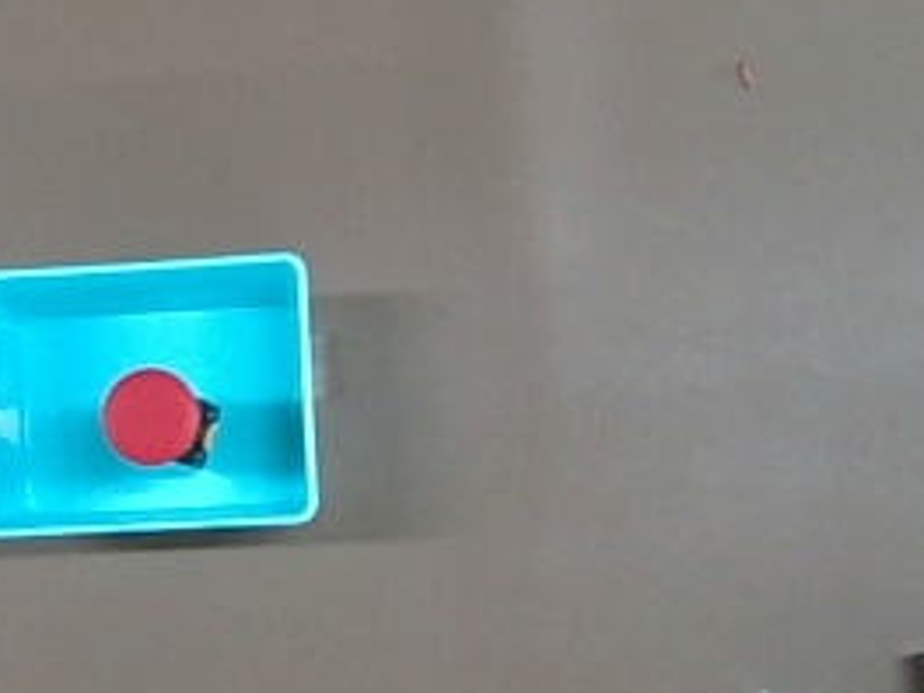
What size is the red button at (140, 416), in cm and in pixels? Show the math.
Real size ≈ 4.0 cm
Opposite edges: (103, 416), (204, 416)
Size in pixels = 204 - 103 = 101 px
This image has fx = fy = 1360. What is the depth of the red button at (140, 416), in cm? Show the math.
Distance = focal length × real size / size in pixels = 1360 × 4.0 / 101 = 53.9 cm
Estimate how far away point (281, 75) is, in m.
0.61
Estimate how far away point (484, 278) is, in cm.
60.4
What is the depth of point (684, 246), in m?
0.60
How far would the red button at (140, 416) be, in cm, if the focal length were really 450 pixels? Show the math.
Distance = focal length × real size / size in pixels = 450 × 4.0 / 101 = 17.8 cm
